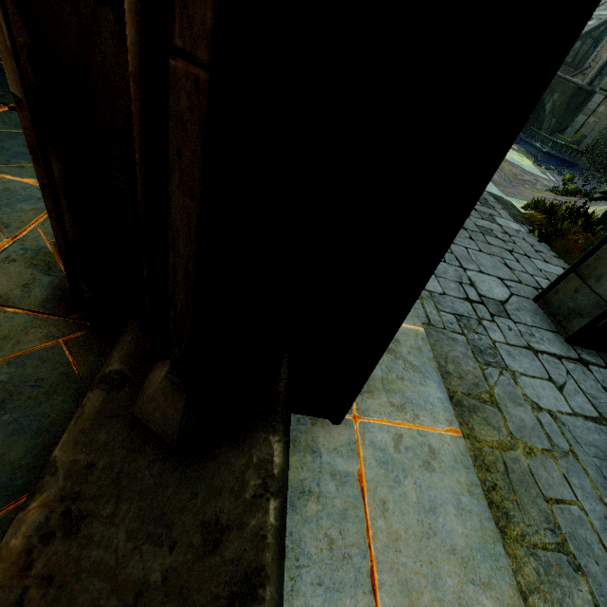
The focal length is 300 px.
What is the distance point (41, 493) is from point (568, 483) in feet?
12.7

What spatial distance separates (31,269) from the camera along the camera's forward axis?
1.67m

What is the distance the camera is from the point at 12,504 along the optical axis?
996 millimetres

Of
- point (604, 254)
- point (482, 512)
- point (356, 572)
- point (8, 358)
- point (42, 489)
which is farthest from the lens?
point (604, 254)

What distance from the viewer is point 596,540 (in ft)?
8.13

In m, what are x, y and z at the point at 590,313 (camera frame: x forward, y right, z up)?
(4.34, 4.11, -0.14)

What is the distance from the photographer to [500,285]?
5.25 m

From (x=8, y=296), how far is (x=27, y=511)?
120cm

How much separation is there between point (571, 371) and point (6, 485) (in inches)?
217

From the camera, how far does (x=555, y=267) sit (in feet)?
21.8

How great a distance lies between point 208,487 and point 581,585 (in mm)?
3013

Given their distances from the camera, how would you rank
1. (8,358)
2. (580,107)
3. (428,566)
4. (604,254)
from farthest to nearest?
(580,107)
(604,254)
(428,566)
(8,358)

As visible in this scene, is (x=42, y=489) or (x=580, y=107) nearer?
(x=42, y=489)

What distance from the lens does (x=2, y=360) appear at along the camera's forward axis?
1.28 meters

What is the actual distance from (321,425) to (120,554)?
4.93 feet

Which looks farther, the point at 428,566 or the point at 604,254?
the point at 604,254

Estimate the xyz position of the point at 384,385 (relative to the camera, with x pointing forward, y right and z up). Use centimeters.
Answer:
(257, 69, -69)

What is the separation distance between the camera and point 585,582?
2221 millimetres

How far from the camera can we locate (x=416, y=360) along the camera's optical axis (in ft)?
9.50

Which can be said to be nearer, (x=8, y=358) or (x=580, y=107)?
(x=8, y=358)

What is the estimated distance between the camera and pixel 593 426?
343 cm

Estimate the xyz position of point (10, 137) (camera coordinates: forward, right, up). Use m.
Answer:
(2.49, -2.40, 1.37)

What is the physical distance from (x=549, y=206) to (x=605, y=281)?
5650 mm
